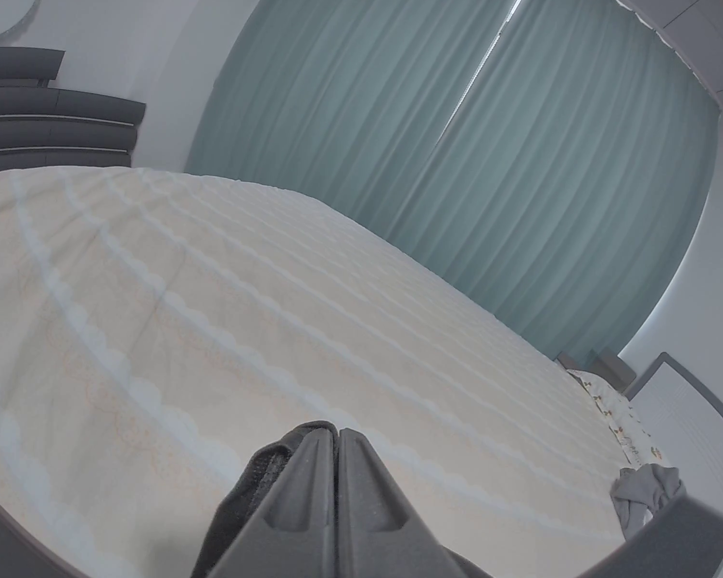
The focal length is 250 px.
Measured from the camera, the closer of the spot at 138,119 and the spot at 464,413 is the spot at 464,413.
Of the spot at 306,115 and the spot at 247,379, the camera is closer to the spot at 247,379.
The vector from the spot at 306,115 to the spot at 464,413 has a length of 1.658 metres.
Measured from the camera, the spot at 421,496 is 0.141 metres away.
